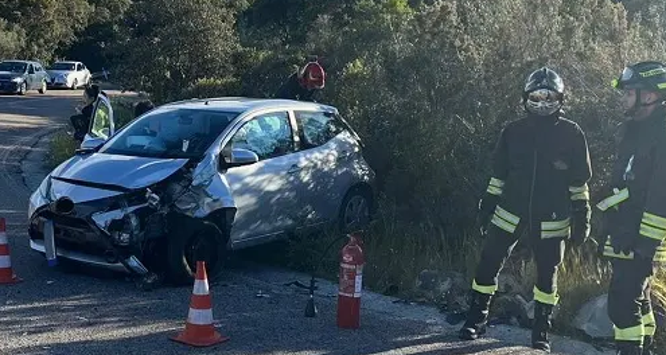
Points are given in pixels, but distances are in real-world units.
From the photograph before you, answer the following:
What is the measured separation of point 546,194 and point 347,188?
3743 millimetres

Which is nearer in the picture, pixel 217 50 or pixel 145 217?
pixel 145 217

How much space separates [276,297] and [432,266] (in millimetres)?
1581

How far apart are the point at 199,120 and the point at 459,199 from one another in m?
2.94

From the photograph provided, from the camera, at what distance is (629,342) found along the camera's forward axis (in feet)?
18.9

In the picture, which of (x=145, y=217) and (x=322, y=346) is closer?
(x=322, y=346)

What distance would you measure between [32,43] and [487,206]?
174 feet

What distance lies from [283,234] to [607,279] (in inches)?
122

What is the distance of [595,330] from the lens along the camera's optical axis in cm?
720

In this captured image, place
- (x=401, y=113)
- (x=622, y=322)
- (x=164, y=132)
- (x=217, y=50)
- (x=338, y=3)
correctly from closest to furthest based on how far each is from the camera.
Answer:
(x=622, y=322) → (x=164, y=132) → (x=401, y=113) → (x=217, y=50) → (x=338, y=3)

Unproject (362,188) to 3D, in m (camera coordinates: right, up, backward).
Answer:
(0.32, -0.13, -10.36)

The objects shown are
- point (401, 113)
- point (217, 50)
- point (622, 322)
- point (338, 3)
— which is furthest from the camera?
point (338, 3)

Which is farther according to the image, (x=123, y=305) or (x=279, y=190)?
(x=279, y=190)

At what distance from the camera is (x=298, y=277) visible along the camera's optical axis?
8870 mm

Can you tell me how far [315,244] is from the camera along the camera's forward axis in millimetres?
9383

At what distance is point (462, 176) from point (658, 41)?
2.39 metres

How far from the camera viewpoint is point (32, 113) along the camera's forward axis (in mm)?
29406

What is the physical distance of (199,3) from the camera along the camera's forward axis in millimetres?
20702

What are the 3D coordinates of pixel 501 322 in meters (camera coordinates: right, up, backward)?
(1.34, -1.15, -7.60)

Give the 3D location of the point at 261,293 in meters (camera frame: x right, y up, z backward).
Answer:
(-0.62, -1.01, -8.10)

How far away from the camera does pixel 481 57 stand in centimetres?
1029

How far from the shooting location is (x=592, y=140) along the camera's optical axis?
922 centimetres

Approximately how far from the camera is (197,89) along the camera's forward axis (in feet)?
61.9
